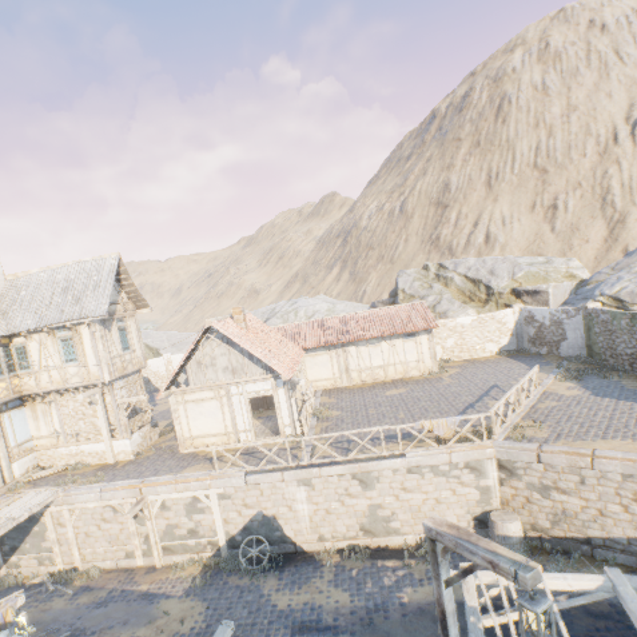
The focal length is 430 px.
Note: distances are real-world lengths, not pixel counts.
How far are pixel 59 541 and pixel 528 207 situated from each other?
194ft

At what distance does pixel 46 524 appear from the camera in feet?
53.5

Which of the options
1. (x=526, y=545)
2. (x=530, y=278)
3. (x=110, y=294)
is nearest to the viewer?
(x=526, y=545)

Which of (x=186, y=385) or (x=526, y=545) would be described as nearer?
(x=526, y=545)

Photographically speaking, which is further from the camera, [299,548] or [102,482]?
[102,482]

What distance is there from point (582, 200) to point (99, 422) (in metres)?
55.2

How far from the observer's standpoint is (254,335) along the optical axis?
21.0m

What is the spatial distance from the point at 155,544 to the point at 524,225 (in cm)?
5373

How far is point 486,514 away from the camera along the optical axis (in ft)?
50.7

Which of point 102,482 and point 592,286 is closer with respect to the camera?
point 102,482

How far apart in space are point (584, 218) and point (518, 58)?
4553cm

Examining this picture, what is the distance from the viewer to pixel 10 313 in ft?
63.7

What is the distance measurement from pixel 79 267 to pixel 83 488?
10.6m

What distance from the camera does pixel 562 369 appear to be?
2435 cm

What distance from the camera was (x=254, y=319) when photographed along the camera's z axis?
24801 mm

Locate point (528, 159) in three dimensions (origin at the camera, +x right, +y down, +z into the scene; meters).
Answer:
(28.14, -21.29, 62.83)

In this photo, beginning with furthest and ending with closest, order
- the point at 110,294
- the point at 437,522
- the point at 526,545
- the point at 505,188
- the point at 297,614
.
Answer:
the point at 505,188 → the point at 110,294 → the point at 526,545 → the point at 297,614 → the point at 437,522

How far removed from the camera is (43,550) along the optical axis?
16399mm

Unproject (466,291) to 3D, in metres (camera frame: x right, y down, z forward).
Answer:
(11.55, -1.94, 35.36)

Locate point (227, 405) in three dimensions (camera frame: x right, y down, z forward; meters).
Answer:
(-4.27, 4.09, 19.29)

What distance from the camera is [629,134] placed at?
186 feet

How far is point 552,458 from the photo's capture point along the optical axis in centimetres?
1415

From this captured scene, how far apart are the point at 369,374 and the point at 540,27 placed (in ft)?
286
